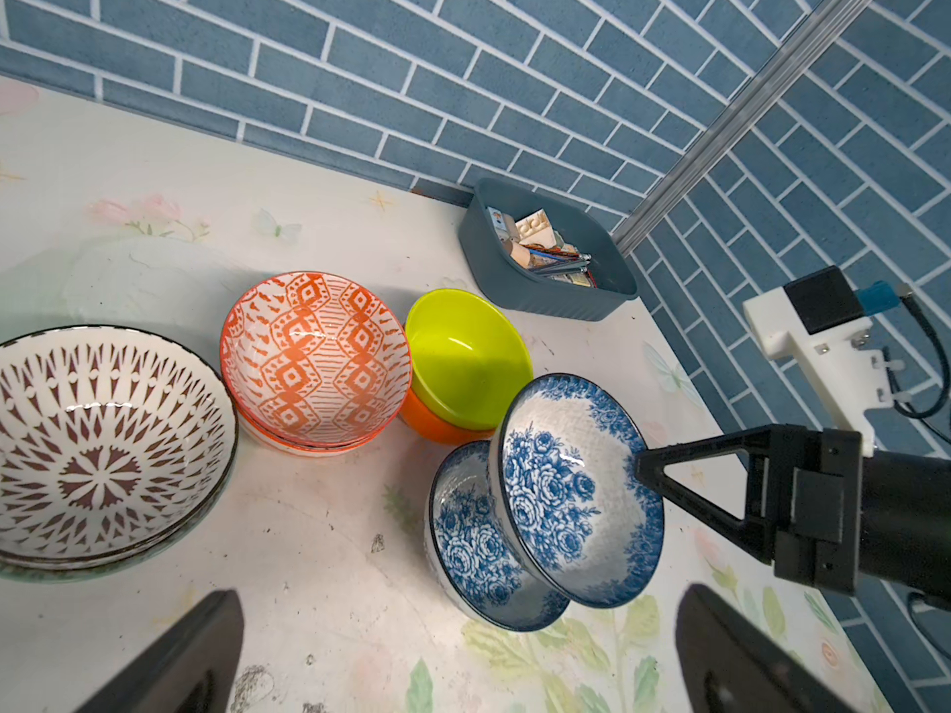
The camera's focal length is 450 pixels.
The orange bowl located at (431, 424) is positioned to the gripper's left.
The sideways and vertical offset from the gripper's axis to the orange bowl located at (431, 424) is 1.9 cm to the left and 11.6 cm down.
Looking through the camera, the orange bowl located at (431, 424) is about 33.4 cm away.
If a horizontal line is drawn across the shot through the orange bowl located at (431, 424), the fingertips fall below it.
